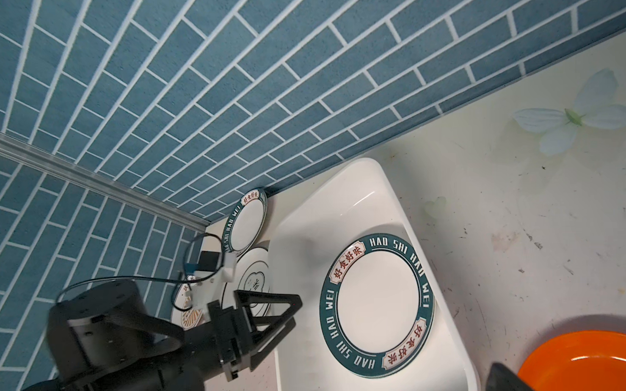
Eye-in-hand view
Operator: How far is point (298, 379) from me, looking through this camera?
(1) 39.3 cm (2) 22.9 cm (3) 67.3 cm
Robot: (1)
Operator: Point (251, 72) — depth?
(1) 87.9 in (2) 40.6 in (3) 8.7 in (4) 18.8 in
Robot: (4)
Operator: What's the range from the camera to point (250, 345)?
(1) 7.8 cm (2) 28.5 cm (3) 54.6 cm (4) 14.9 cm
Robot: (2)
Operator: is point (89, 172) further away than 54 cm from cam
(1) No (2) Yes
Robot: (2)
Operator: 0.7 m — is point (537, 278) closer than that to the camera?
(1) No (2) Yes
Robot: (2)
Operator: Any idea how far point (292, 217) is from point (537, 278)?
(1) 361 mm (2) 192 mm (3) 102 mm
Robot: (1)
